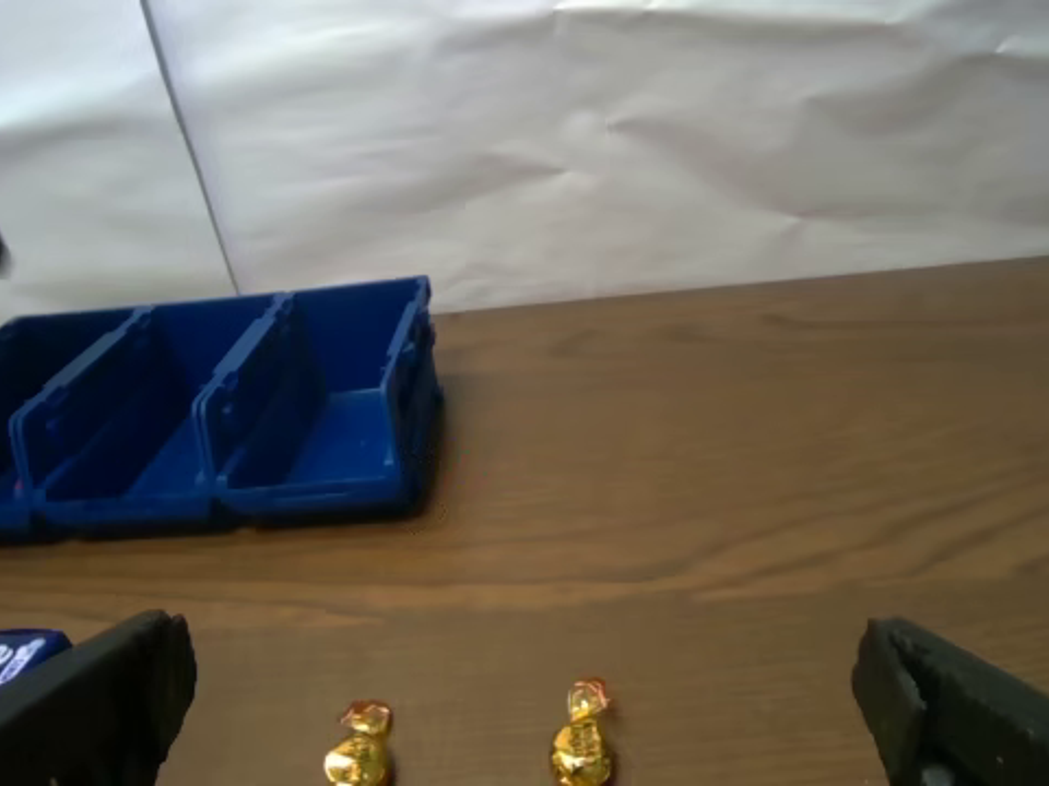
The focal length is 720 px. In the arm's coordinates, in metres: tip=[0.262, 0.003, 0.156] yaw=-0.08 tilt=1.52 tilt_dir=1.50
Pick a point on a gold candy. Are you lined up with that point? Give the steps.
Gold candy: at (582, 756)
Where the gripper would land, going straight down: below the image
Offset right in the image ≈ -0.002 m
Offset up in the image ≈ 0.081 m
Image right, in the arm's axes = (cos(yaw), sin(yaw)) = (cos(-0.08), sin(-0.08)) = (0.997, -0.080)
Image up, in the arm's axes = (-sin(yaw), cos(yaw)) = (0.080, 0.997)
Move = offset right * image right + offset up * image up = -0.002 * (0.997, -0.080) + 0.081 * (0.080, 0.997) = (0.004, 0.081) m
Goal = tip + move = (0.262, 0.003) + (0.004, 0.081) = (0.266, 0.084) m
Length of the move = sqrt(0.004^2 + 0.081^2) = 0.081 m
Lined up (within 0.02 m)? 0.081 >= 0.02, so no
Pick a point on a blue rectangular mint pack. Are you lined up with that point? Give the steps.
Blue rectangular mint pack: at (14, 651)
Where the gripper would land, going straight down: below the image
Offset right in the image ≈ -0.244 m
Offset up in the image ≈ 0.131 m
Image right, in the arm's axes = (cos(yaw), sin(yaw)) = (cos(-0.08), sin(-0.08)) = (0.997, -0.080)
Image up, in the arm's axes = (-sin(yaw), cos(yaw)) = (0.080, 0.997)
Move = offset right * image right + offset up * image up = -0.244 * (0.997, -0.080) + 0.131 * (0.080, 0.997) = (-0.233, 0.150) m
Goal = tip + move = (0.262, 0.003) + (-0.233, 0.150) = (0.029, 0.153) m
Length of the move = sqrt((-0.233)^2 + 0.150^2) = 0.277 m
Lined up (within 0.02 m)? 0.277 >= 0.02, so no
